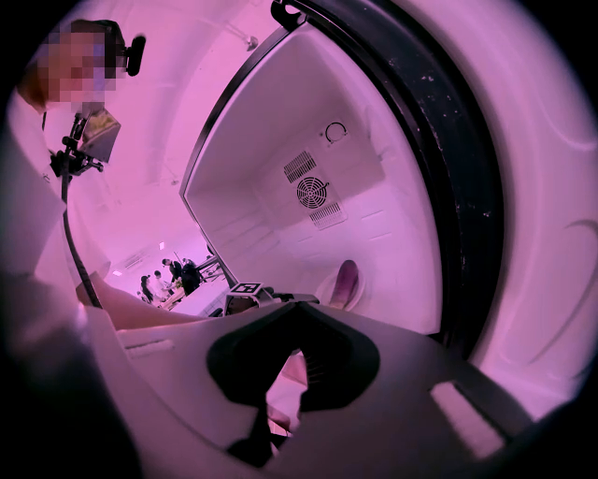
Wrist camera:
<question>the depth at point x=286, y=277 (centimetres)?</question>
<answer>46.2 cm</answer>
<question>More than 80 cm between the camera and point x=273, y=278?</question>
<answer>no</answer>
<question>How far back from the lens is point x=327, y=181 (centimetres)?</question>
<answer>33.8 cm</answer>
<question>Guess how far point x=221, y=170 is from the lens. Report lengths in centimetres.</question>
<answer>27.1 cm</answer>
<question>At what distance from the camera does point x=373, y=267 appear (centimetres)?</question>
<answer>36.4 cm</answer>
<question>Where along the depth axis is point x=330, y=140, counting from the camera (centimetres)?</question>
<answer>28.8 cm</answer>
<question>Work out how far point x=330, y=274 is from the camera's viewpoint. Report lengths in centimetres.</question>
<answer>44.5 cm</answer>
